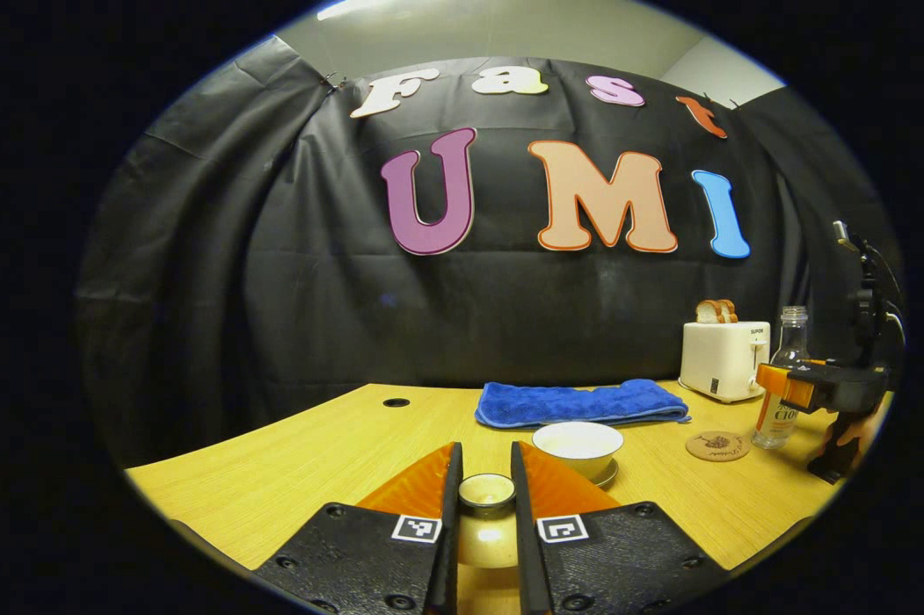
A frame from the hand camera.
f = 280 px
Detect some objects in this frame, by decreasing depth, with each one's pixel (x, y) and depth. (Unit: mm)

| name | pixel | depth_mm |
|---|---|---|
| purple letter | [417, 237] | 588 |
| orange letter | [573, 179] | 510 |
| bread slice | [708, 311] | 427 |
| blue towel | [500, 405] | 403 |
| white bowl | [588, 448] | 219 |

